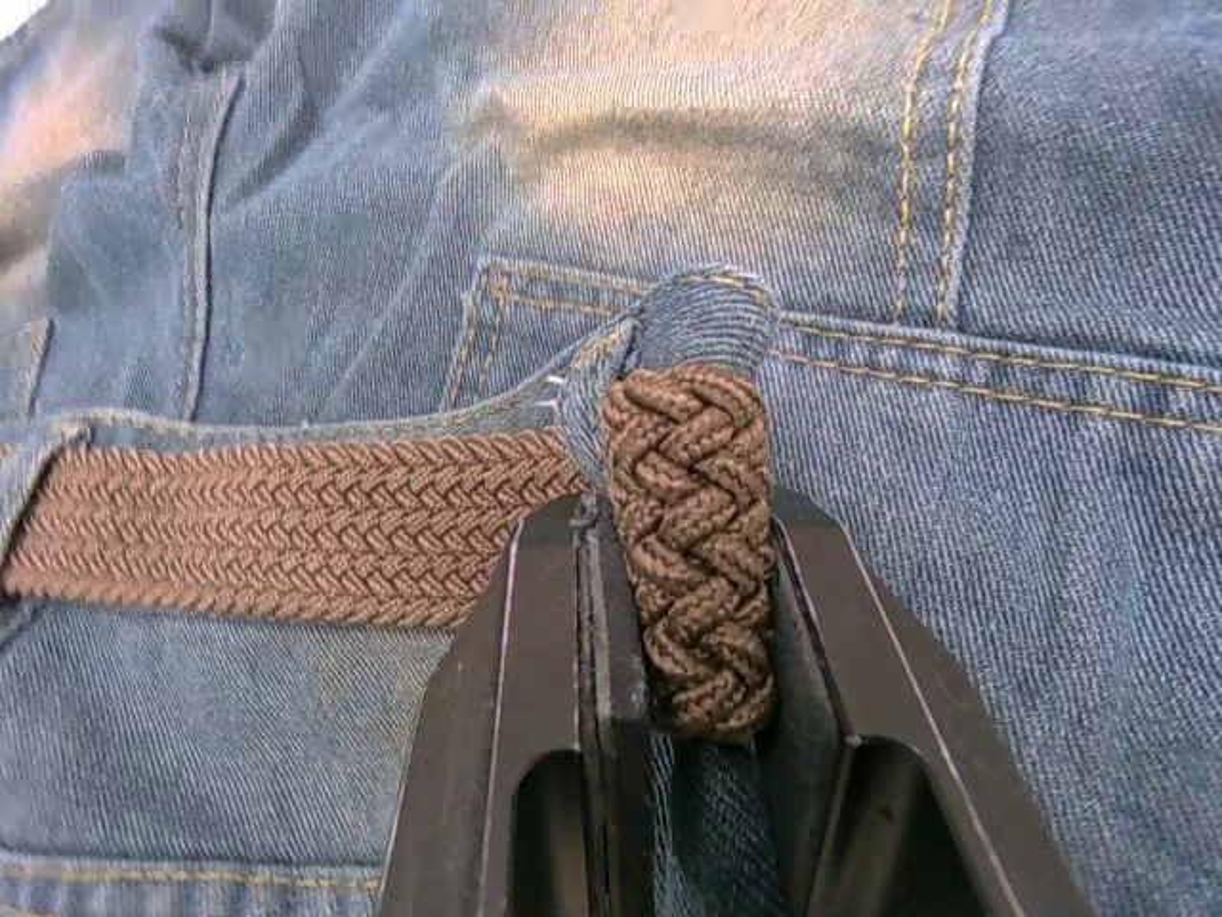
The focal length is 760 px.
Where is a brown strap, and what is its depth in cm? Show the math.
Location: (690, 467)
Edges: (682, 367), (709, 735)
Size in pixels = sqrt((709 - 682)**2 + (735 - 367)**2) = 369 px
Physical size ~ 3.6 cm
Depth = focal length * physical size / size in pixels = 760 * 3.6 / 369 = 7.4 cm
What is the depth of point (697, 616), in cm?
7.0
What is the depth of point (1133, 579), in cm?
8.8
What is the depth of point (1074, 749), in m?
0.08
